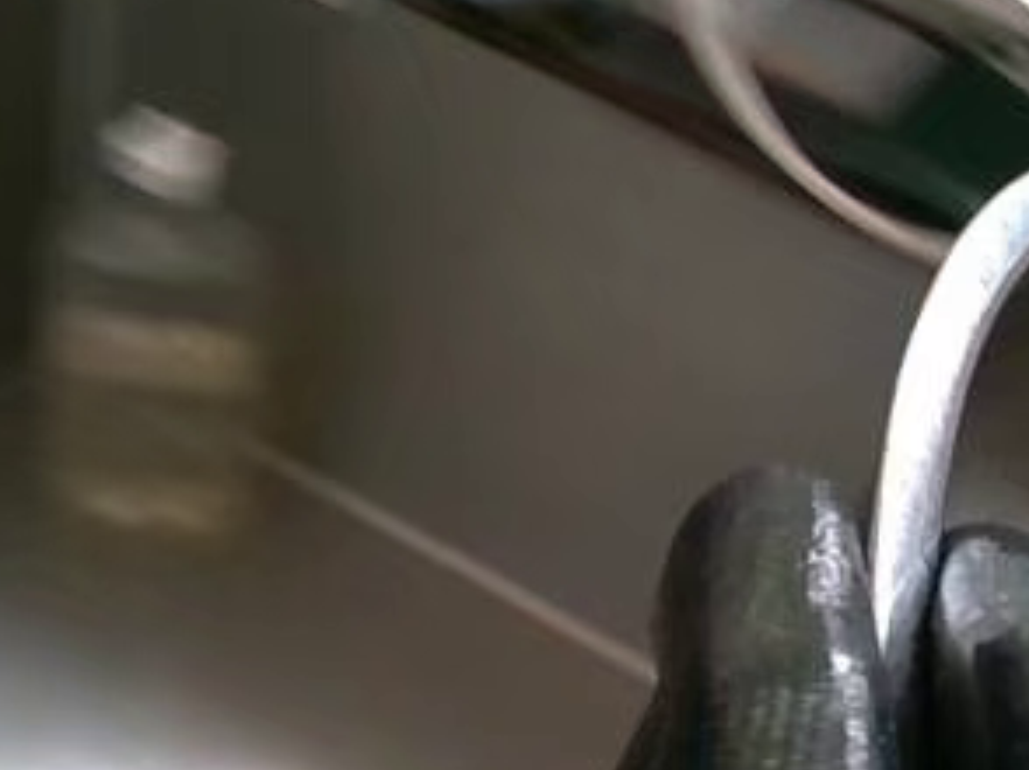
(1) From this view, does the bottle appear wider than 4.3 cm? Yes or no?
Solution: Yes
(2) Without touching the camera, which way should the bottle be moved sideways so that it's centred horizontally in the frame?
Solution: right
